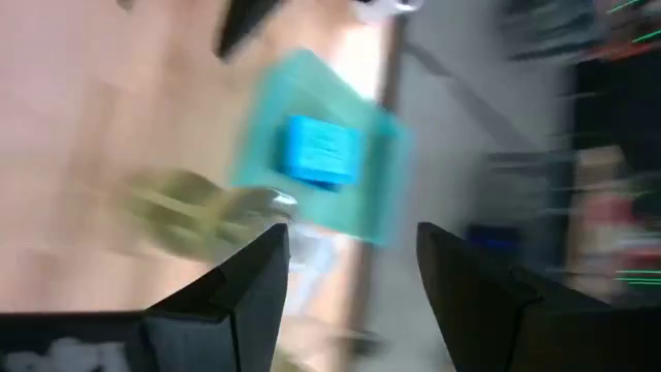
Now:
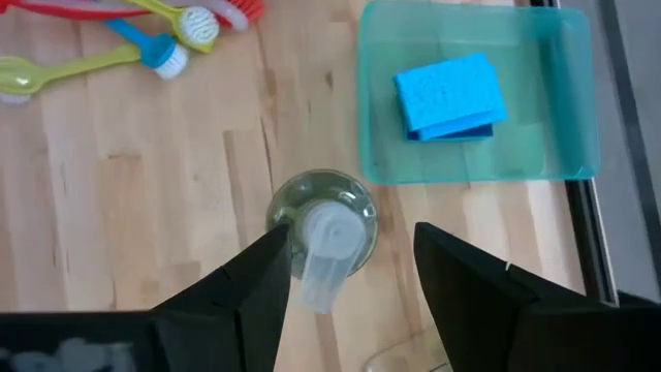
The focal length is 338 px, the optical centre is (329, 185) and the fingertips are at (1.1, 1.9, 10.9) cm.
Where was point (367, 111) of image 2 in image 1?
[263, 134]
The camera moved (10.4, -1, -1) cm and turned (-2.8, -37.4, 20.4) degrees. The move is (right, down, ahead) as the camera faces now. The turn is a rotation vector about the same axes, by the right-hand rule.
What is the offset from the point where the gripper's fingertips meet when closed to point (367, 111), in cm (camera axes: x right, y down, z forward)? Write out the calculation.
Same point in image 1: (263, 134)
Lens distortion: small
With the camera's turn undone = (263, 134) rotated by (2.8, 37.4, -20.4) degrees = (472, 98)
Shift in x = 472 - 367 = 105 px
Pixels from centre = 472 - 329 = 143 px
Depth = (focal length * move right - pixels from centre * move ahead) / shift = (338 * 10.4 - 143 * (-1)) / 105 = (3515.2 - (-143)) / 105 = 3658.2 / 105 = 34.8 cm
Right of the camera = (x - centre x) * depth / focal length = (367 - 329) * 34.8 / 338 = 3.9 cm
Down from the camera = (y - centre y) * depth / focal length = (111 - 185) * 34.8 / 338 = -7.6 cm
From the fingertips = (right, down, depth) - fingertips = (3.9, -7.6, 34.8) - (1.1, 1.9, 10.9) = (2.8, -9.5, 23.9) cm
Is that point where the fingertips would close? no
